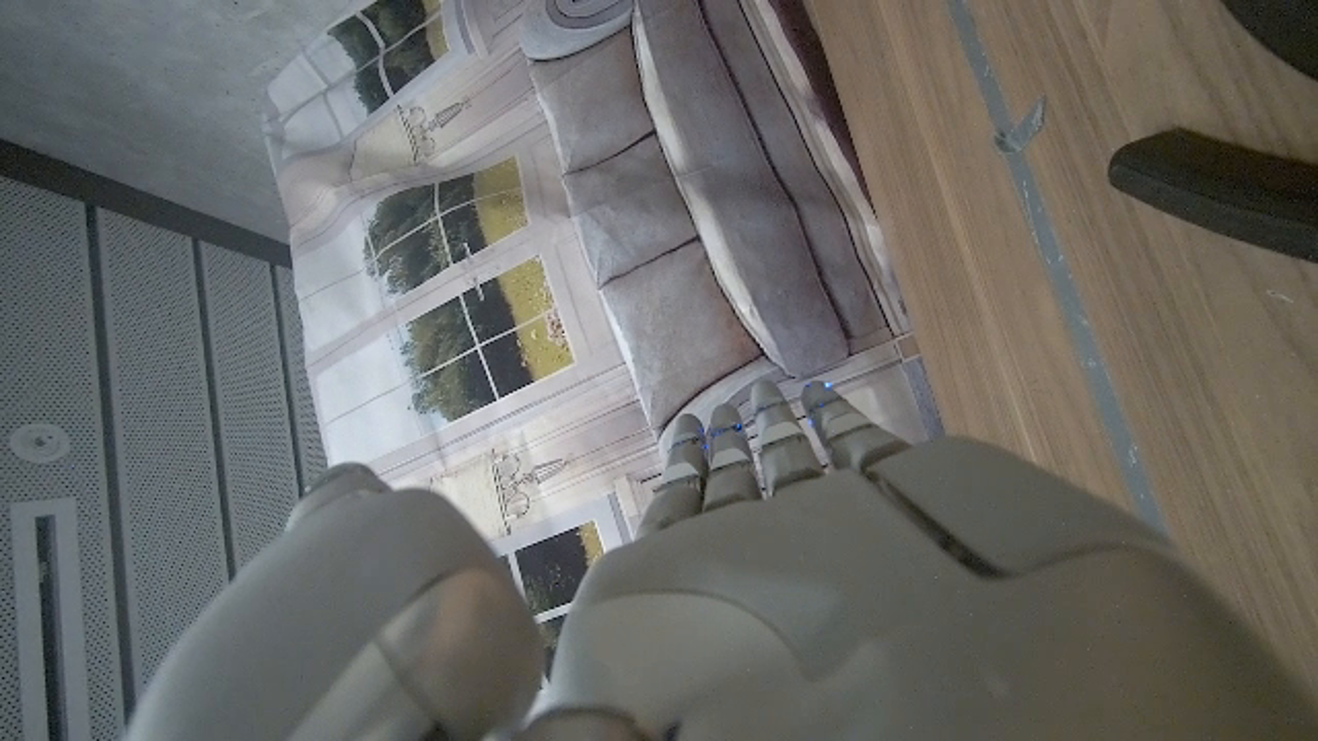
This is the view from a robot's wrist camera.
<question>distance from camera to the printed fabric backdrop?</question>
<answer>The depth is 79.2cm.</answer>
